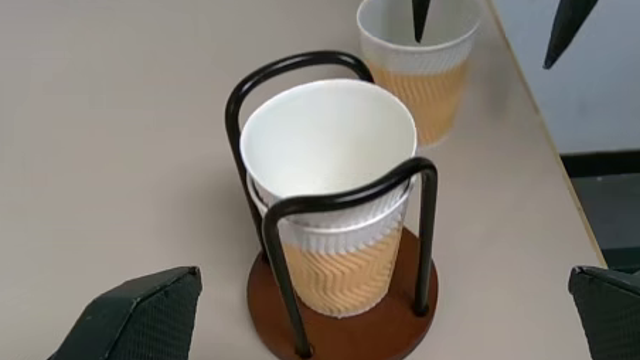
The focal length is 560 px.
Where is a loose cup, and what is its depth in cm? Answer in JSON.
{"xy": [426, 60], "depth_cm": 31.3}
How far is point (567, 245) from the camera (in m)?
0.313
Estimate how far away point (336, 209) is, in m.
0.194
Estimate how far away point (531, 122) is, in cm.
37.2
